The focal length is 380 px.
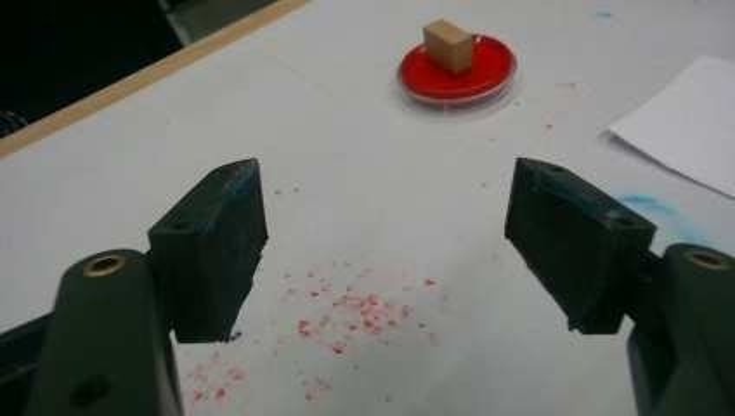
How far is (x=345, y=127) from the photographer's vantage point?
0.259 metres

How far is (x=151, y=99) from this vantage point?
1.114 ft

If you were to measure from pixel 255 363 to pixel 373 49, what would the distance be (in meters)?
0.262

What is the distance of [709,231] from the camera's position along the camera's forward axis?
16.3 centimetres

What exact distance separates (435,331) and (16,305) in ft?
0.760

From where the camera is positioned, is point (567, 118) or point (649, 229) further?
point (567, 118)

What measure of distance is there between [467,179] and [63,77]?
1.697m

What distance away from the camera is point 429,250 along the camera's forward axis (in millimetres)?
184

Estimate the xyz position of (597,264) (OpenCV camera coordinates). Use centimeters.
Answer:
(4.7, 1.2, 7.7)

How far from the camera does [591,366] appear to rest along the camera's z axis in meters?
0.139

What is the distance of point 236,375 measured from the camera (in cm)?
16.1

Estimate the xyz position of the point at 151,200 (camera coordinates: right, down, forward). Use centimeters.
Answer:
(-14.3, -0.5, 24.8)

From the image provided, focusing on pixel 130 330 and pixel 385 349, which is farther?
pixel 385 349

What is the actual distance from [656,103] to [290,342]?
24.1 centimetres

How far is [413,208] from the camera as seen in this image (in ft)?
0.663

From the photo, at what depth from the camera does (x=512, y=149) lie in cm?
21.6

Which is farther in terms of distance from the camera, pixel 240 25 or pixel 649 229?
pixel 240 25

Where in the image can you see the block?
(448,45)
